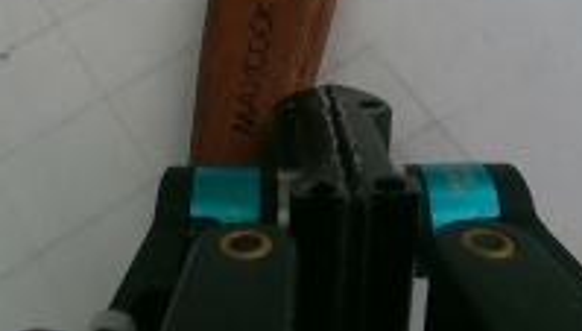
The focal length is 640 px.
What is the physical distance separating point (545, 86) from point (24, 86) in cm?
9.8

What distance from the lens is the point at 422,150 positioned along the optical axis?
0.115 meters

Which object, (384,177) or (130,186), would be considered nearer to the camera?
(384,177)

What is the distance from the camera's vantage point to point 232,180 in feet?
0.258

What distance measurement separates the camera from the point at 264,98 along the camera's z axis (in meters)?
0.095

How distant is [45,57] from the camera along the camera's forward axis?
0.119 m

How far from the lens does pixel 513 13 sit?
12.6cm

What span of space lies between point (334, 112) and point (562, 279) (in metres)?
0.038

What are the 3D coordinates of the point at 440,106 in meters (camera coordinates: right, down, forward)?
(0.027, -0.011, 0.118)

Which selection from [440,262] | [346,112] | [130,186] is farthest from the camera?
[130,186]

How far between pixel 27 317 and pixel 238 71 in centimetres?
5.3

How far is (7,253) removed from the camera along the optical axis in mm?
106

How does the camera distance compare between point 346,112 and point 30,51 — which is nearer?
point 346,112

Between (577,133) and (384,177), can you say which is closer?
(384,177)

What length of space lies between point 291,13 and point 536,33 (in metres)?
0.055

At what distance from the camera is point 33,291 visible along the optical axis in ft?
0.342

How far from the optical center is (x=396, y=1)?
0.413ft

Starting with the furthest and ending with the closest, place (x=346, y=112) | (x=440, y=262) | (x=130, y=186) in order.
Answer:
(x=130, y=186)
(x=346, y=112)
(x=440, y=262)

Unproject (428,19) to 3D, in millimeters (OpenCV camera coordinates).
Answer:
(27, -29, 125)

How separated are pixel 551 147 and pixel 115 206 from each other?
78 mm

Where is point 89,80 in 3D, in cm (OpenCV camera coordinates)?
(-3.8, -1.6, 11.7)

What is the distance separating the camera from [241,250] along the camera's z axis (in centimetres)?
6.7
